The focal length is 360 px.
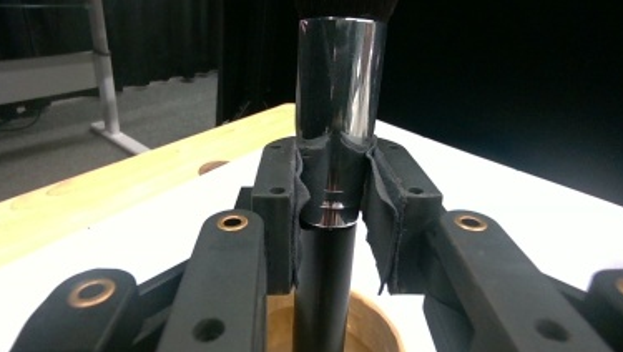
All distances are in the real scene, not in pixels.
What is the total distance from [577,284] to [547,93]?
1.279 ft

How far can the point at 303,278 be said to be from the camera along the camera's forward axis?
9.8 centimetres

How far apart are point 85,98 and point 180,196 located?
2.131m

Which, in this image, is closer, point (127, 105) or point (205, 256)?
point (205, 256)

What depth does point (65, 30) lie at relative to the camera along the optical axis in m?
1.550

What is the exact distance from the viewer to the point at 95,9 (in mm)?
1336

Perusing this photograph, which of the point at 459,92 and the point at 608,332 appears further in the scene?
the point at 459,92

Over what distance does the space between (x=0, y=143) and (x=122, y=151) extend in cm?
48.2

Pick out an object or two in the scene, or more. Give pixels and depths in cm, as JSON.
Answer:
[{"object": "handle", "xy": [326, 258], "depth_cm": 9.5}, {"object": "ferrule", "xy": [341, 87], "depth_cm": 8.2}]

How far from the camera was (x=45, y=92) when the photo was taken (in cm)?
139.6

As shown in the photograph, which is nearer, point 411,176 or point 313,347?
point 411,176

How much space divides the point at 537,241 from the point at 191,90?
238.3 centimetres

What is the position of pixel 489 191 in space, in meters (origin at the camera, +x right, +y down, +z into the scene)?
(0.202, 0.018, 0.410)

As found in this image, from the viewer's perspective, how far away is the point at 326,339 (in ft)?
0.329

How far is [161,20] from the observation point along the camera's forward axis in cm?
221.6

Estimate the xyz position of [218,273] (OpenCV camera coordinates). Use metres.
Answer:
(-0.016, 0.016, 0.060)

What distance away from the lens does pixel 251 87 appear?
1.400 m

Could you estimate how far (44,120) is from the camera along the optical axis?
1.729 meters
